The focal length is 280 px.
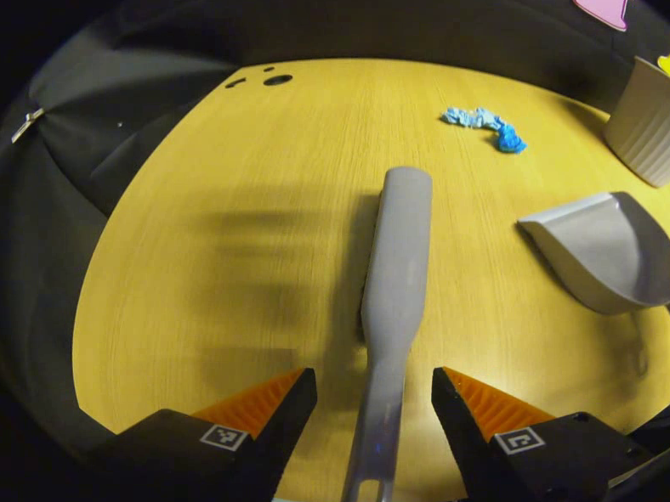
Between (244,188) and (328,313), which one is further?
(244,188)

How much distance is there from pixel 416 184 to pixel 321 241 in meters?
0.092

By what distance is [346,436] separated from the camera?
14.6 cm

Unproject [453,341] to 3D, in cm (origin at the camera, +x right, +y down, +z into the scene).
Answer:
(8.5, 7.6, 17.5)

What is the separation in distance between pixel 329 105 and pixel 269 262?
10.69 inches

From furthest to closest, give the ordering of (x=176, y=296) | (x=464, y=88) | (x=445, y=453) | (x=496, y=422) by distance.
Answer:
(x=464, y=88), (x=176, y=296), (x=445, y=453), (x=496, y=422)

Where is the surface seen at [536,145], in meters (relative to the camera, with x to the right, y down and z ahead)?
(0.277, -0.173, 0.277)

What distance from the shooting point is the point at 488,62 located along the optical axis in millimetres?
380

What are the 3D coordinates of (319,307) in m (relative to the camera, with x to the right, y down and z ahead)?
(-0.012, 0.047, 0.196)

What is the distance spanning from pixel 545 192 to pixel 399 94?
268 mm

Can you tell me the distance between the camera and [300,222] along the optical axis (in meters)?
0.237

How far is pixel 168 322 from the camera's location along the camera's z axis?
0.197m

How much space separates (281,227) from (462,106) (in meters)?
0.338

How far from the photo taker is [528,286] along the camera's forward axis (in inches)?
7.40

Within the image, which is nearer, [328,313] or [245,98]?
[328,313]

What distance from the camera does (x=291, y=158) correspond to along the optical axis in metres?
0.281

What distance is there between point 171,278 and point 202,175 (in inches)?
5.61

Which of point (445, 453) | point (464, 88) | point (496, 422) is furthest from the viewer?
point (464, 88)

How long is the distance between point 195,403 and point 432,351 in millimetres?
190

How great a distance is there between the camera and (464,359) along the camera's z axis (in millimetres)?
167

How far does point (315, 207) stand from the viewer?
0.799 feet

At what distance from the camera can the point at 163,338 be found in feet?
0.622

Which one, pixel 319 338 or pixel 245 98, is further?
pixel 245 98
